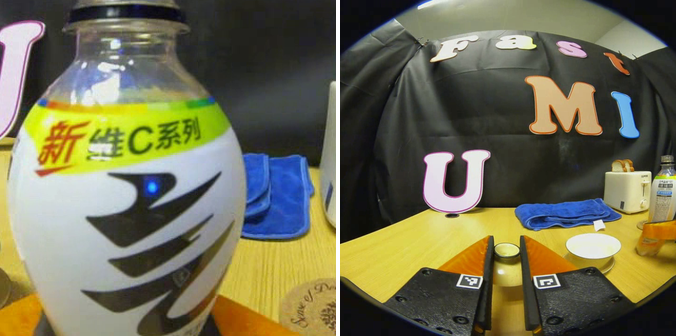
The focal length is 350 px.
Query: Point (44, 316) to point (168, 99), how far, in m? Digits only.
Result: 0.097
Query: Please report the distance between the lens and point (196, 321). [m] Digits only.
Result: 0.088
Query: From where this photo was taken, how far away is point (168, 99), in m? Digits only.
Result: 0.070
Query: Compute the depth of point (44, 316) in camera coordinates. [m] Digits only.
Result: 0.107
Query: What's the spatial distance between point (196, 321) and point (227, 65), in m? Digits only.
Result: 0.491
